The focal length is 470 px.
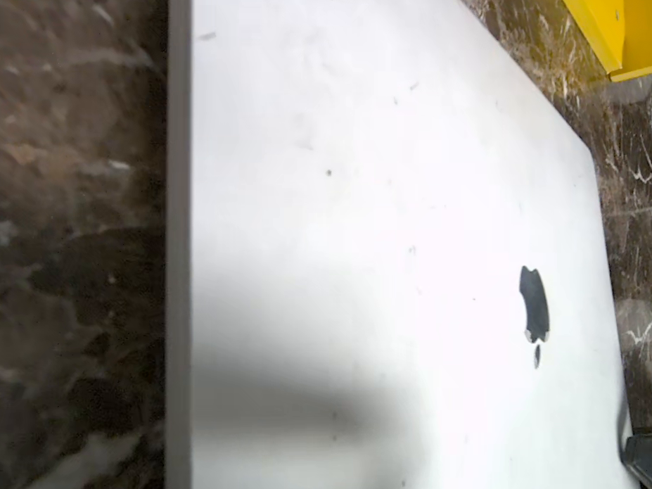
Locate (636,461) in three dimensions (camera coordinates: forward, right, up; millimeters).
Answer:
(249, 177, -116)

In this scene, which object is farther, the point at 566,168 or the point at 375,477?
the point at 566,168

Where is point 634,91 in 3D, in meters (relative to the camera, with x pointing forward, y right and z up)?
(0.497, 0.334, 0.154)

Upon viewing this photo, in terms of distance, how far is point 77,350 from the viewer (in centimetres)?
8.6

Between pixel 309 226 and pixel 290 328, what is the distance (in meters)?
0.020

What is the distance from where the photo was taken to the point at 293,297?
3.66 inches

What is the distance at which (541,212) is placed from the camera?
206mm

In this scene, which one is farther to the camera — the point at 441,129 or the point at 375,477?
the point at 441,129

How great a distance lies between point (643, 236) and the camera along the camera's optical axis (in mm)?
509

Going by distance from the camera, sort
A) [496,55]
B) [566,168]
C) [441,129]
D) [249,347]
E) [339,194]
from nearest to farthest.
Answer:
[249,347] < [339,194] < [441,129] < [496,55] < [566,168]

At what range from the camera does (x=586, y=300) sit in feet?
0.806

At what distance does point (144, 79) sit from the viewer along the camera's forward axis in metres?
0.100

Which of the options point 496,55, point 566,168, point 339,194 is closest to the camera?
point 339,194

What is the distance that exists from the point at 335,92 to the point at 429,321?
0.060 metres

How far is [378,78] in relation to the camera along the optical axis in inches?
4.94

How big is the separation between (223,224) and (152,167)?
0.025 m

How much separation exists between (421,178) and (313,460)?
0.078 meters

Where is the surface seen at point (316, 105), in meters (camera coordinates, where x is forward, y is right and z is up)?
(0.107, -0.002, 0.028)

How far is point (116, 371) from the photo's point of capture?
91mm

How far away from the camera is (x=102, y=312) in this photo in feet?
0.295

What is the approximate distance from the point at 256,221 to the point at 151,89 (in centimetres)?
3.5

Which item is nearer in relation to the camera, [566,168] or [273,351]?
[273,351]

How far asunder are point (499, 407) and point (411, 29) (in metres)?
0.114
